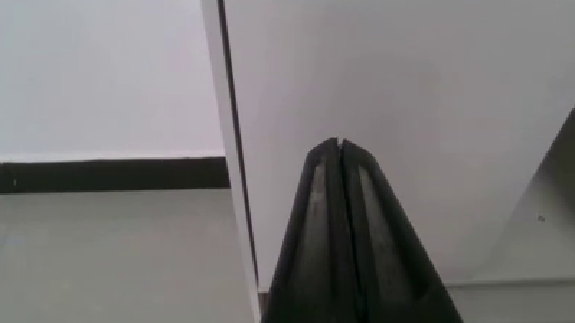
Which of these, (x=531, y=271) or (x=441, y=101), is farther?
(x=531, y=271)

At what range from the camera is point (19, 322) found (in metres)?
0.548

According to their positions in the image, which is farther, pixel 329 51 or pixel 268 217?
pixel 268 217

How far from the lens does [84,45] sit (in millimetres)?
498

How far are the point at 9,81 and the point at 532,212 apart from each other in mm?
585

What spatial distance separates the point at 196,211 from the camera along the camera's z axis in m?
0.630

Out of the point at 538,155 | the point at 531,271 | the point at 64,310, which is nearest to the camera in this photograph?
the point at 538,155

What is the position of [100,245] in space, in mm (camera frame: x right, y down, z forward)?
(-239, 108, 604)

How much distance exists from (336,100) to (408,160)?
0.239 ft

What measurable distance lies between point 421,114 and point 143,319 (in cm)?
42.5

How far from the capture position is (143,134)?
581 mm

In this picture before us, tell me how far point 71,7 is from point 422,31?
37.5cm

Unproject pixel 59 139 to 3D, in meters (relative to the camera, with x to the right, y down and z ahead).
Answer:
(-0.280, -0.027, 0.586)

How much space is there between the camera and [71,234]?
61.4 centimetres

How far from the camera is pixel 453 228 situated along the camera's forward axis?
14.40 inches

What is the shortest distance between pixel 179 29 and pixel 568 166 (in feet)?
1.463

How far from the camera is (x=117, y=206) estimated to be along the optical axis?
636 millimetres

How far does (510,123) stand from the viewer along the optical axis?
0.281m

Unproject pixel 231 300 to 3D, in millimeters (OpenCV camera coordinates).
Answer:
(-67, 167, 561)

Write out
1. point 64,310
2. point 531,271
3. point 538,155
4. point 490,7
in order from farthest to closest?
point 64,310
point 531,271
point 538,155
point 490,7

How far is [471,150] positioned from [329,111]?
0.101 metres

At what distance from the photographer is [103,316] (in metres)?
0.551

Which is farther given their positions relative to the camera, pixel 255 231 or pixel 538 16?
pixel 255 231
